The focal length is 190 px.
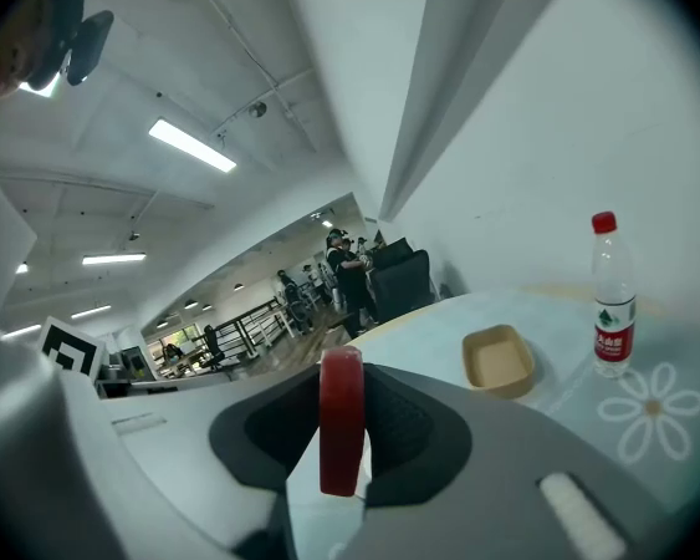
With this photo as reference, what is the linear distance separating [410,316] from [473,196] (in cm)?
59.7

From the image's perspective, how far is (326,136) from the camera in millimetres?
2678

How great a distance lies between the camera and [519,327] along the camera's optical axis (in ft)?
1.159

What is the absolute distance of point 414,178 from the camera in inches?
47.82

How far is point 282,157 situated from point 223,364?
447.8cm

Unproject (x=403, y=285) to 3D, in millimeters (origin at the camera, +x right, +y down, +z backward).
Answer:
(398, 42, -1368)

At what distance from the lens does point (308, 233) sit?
4551 millimetres

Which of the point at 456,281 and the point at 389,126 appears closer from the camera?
the point at 389,126

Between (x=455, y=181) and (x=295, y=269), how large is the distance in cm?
437.1

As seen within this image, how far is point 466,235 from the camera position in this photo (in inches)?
36.09

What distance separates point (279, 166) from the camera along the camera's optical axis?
10.151 feet

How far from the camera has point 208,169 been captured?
233.9cm

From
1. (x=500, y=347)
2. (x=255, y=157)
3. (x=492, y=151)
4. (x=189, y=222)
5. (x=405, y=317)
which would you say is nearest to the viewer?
(x=500, y=347)

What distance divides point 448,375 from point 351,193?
326.8 centimetres

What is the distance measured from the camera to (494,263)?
2.521 feet

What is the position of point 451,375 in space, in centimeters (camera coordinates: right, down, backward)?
(21.7, 20.2, -34.8)

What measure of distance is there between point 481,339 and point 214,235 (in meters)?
4.537

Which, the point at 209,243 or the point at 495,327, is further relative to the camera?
the point at 209,243

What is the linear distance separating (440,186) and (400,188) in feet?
2.399

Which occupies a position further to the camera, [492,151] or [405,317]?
[405,317]

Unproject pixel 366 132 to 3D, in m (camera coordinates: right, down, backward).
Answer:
(0.120, -1.059, -1.139)

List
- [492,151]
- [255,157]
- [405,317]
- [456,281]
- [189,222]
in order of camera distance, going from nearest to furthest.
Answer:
[492,151] < [405,317] < [456,281] < [255,157] < [189,222]

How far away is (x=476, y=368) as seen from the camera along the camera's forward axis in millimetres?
325
